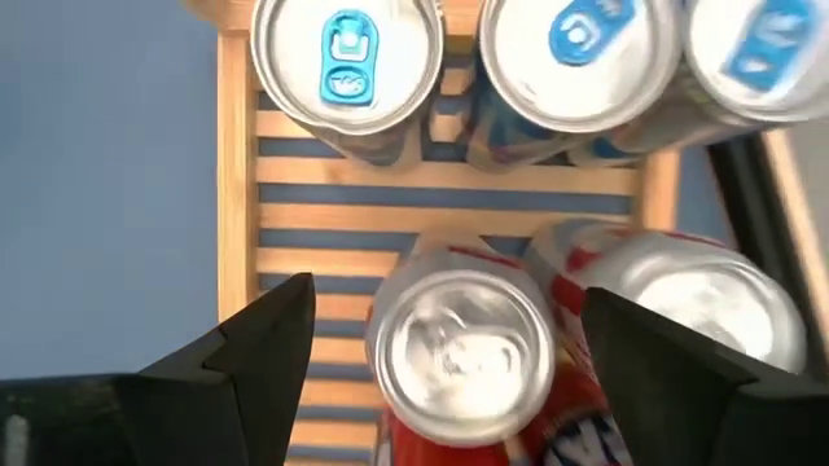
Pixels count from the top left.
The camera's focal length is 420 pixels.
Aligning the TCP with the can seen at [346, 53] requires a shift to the left.
